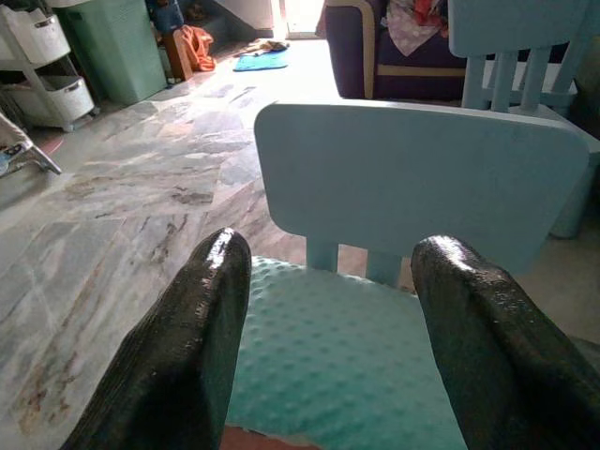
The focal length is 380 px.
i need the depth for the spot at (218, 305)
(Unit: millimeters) ~70 mm
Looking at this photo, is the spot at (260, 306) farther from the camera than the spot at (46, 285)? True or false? False
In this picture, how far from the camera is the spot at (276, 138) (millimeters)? ~491 mm
